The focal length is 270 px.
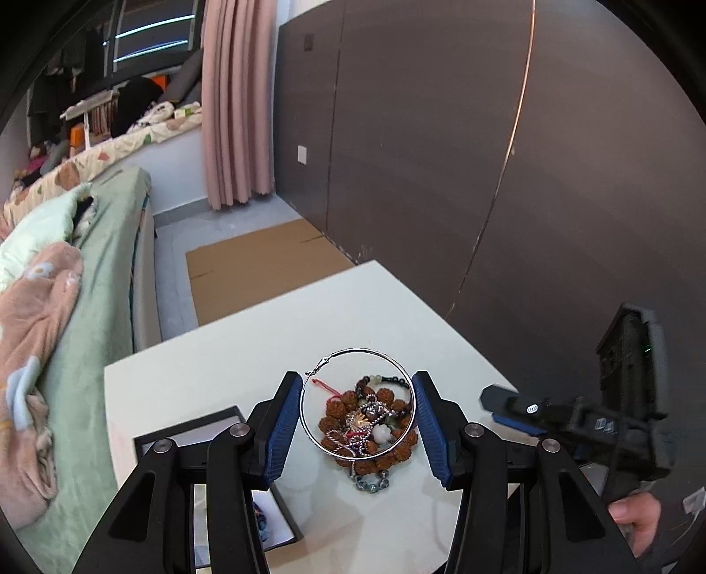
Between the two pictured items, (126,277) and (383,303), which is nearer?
(383,303)

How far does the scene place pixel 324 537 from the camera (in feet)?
0.530

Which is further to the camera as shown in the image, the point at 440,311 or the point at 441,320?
the point at 440,311

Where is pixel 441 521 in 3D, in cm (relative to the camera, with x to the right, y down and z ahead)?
(7.4, 18.5, 17.2)

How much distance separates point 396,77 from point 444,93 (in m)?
0.189

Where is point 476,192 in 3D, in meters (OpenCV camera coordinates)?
(0.291, -0.277, 0.569)

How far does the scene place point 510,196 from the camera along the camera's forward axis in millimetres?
498

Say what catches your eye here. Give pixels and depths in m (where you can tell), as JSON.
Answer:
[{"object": "dark grey wall", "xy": [441, 155], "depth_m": 0.601}, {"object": "silver hoop", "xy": [358, 402]}, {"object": "pale green bed", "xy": [93, 283]}, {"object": "pink blanket", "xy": [31, 336]}, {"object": "pink curtain", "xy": [234, 102], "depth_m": 0.995}]

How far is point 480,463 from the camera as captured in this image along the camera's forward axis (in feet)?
0.193

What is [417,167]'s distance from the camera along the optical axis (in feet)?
2.254

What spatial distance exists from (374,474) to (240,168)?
1.566 meters

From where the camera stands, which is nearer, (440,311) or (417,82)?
(417,82)

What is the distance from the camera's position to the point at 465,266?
0.683m

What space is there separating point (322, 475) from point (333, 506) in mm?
31

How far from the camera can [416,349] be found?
12.20 inches

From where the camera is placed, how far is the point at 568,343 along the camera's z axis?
0.486 metres

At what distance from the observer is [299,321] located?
328 millimetres

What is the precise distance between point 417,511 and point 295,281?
37.36 inches
